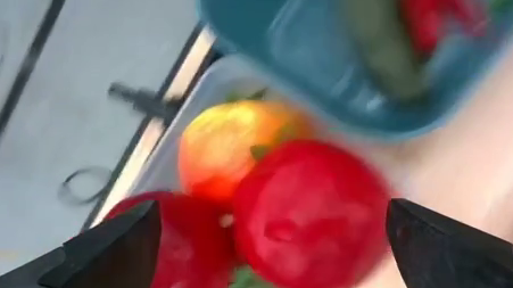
In the real world, how wide is the red tomato seen at 311,196 (cm)? No need to be exact. Spell it out. -> seven centimetres
From the orange-yellow fruit seen at 240,125, how far is the red tomato seen at 311,196 (cm)? No need to be exact. Spell it out. -> five centimetres
Could you check which is nearer to the camera, the red tomato seen at 311,196 or the teal bin seen at 271,15? -> the red tomato
